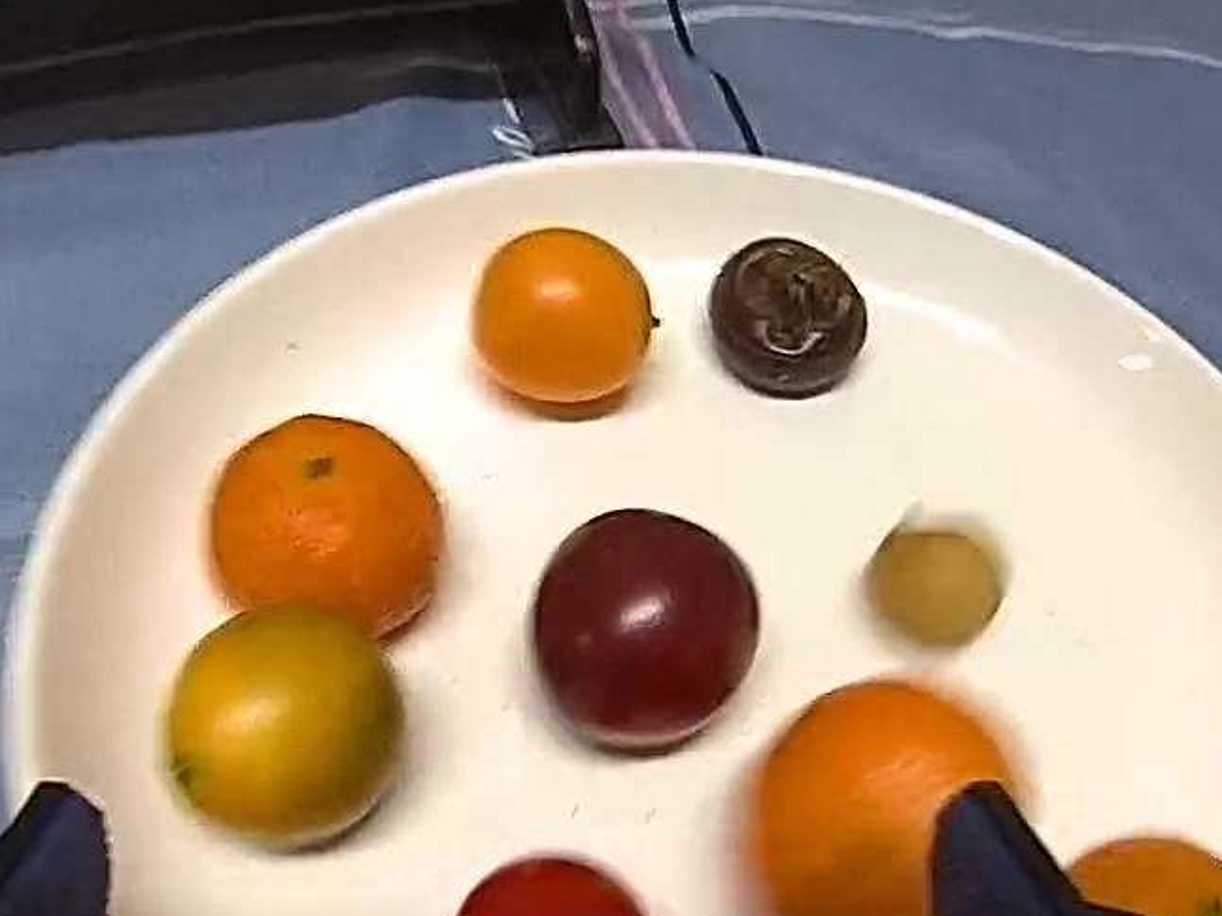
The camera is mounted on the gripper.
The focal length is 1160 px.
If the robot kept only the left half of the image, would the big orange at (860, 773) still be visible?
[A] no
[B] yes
[A]
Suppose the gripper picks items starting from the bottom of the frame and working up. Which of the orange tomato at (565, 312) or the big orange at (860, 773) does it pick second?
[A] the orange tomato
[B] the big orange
[A]
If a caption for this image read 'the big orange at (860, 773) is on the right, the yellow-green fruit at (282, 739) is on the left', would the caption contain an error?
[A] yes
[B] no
[B]
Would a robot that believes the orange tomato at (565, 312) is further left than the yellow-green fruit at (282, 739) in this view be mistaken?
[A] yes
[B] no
[A]
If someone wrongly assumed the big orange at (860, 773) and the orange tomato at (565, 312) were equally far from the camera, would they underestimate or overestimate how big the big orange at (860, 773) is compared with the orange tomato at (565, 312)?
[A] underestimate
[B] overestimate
[B]
